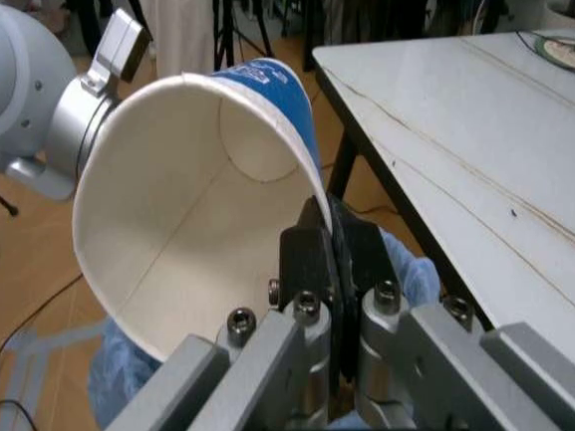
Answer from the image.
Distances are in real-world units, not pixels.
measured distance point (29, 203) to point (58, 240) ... 29 cm
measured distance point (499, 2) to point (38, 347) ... 242 cm
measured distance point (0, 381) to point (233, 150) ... 130 cm
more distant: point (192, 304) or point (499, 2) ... point (499, 2)
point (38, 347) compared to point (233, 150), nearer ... point (233, 150)
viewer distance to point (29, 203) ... 152 cm
